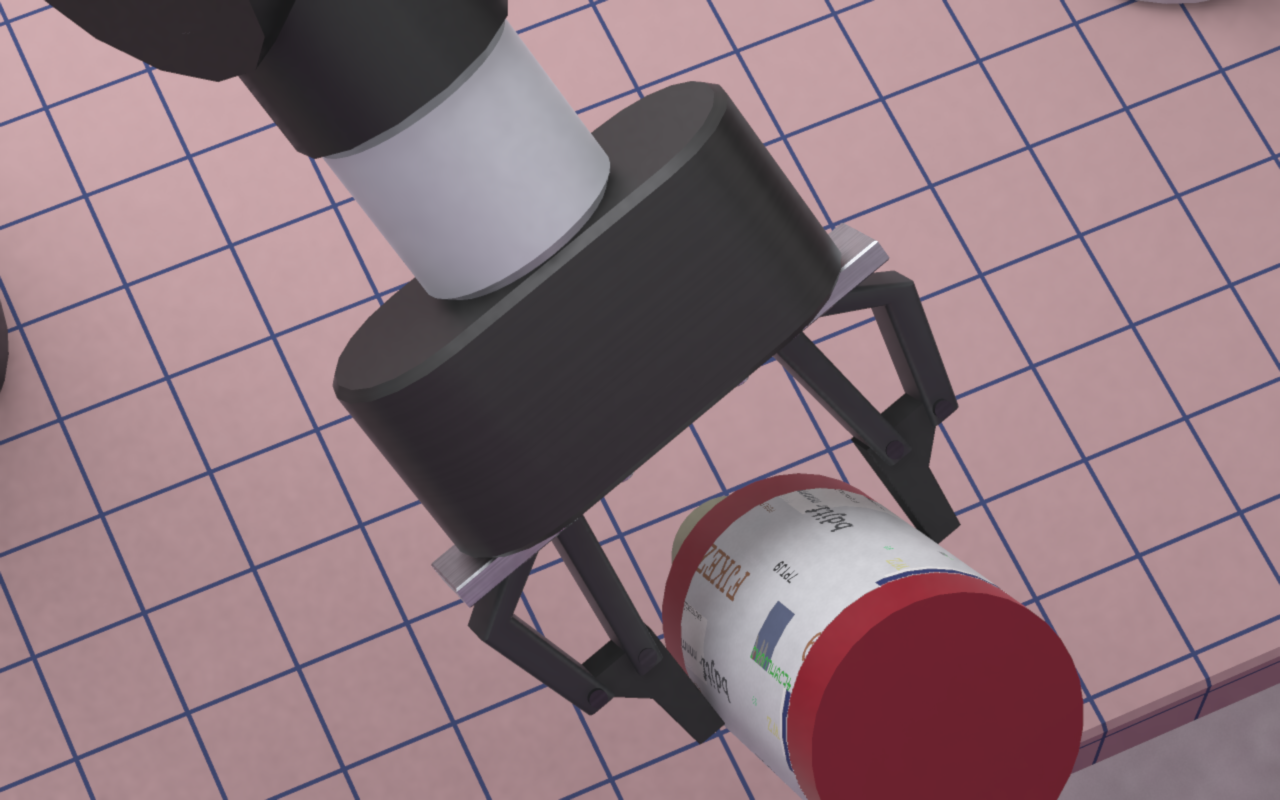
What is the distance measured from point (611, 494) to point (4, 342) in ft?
0.59

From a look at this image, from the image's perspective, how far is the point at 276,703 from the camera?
1058 millimetres

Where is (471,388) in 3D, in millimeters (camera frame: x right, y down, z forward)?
(-37, -3, 826)

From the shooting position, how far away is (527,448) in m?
0.83

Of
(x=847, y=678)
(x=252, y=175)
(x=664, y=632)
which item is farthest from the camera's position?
(x=252, y=175)

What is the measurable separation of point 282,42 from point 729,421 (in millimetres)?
330

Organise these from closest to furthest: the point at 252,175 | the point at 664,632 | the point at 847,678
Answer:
1. the point at 847,678
2. the point at 664,632
3. the point at 252,175

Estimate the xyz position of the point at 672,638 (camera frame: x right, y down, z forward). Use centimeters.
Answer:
(0.8, 5.8, 90.8)

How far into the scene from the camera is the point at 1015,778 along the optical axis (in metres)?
0.84

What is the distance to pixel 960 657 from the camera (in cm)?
82.9

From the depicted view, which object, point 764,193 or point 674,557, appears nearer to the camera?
point 764,193

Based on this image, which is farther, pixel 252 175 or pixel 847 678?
pixel 252 175

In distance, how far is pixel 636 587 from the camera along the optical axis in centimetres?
107.6

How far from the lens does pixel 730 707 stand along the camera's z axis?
2.868ft

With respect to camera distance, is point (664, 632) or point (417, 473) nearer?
point (417, 473)

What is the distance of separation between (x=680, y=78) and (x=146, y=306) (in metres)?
0.18

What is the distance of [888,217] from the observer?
1.13 m

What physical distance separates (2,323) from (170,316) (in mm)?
51

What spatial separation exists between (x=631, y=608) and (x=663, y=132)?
0.365 feet

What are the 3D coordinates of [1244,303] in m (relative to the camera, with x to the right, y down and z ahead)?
(0.180, -0.029, 1.121)

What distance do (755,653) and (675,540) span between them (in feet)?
0.34

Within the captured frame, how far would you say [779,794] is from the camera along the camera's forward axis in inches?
41.32

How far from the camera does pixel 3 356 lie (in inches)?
42.97
